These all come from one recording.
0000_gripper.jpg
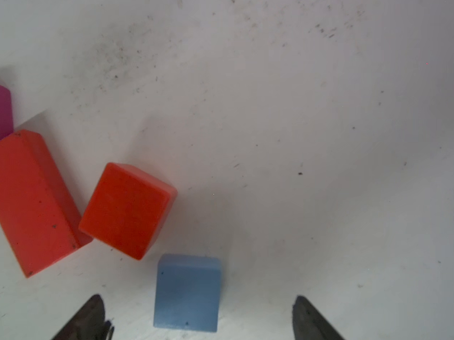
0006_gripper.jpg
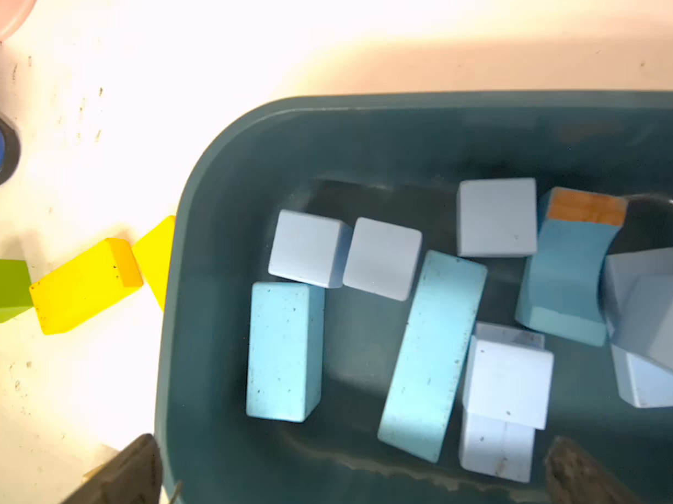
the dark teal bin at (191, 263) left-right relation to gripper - left
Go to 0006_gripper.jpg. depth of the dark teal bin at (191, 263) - 14.8cm
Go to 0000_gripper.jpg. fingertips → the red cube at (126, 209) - 4.9cm
